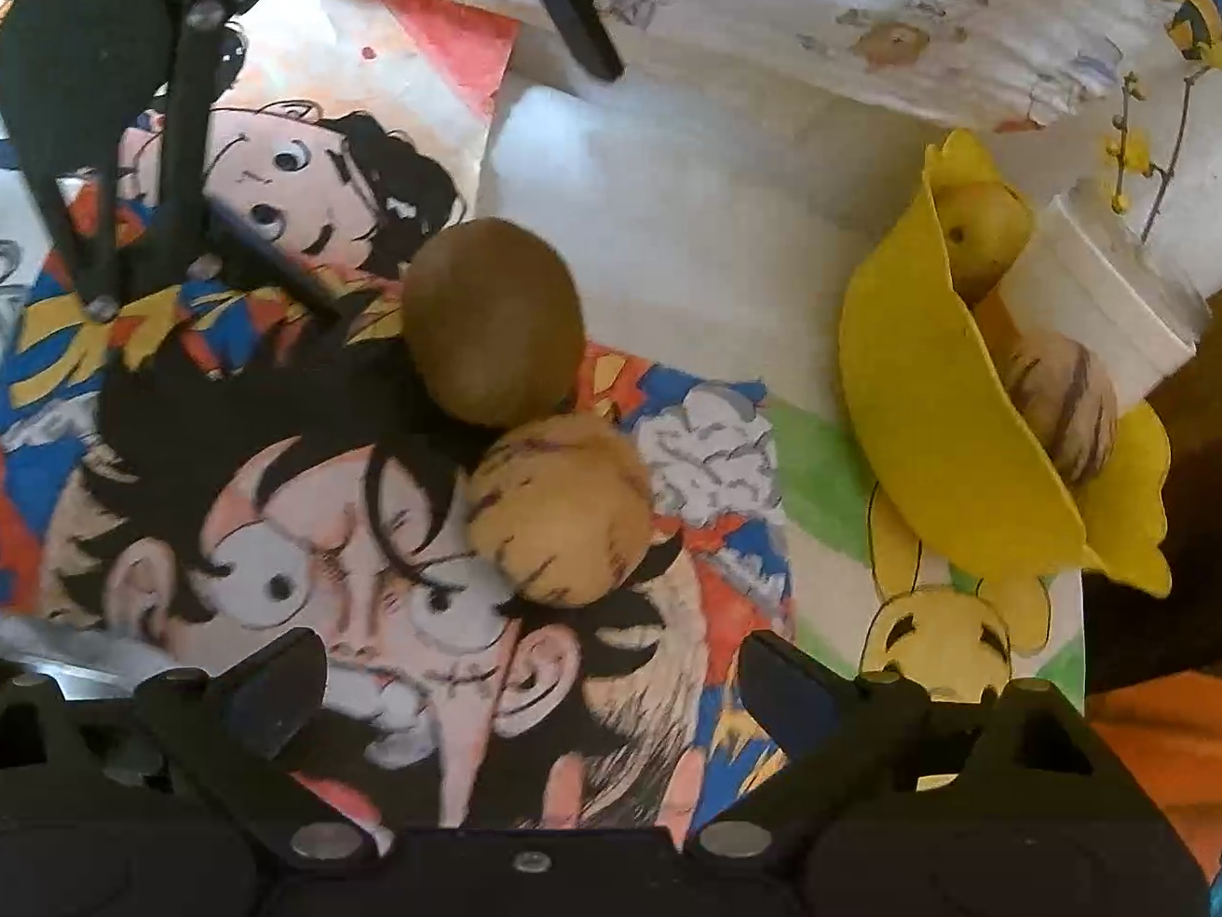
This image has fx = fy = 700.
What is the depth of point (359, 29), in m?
0.253
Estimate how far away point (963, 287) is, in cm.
25.8
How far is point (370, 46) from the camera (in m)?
0.255
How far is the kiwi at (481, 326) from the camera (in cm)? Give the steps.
Actual size ≈ 5.0 cm
Edge pixels: (411, 351), (577, 294)
Size in pixels = √((577 - 411)² + (351 - 294)²) = 176 px
Distance from the camera = focal length × actual size / size in pixels = 700 × 5.0 / 176 = 19.9 cm
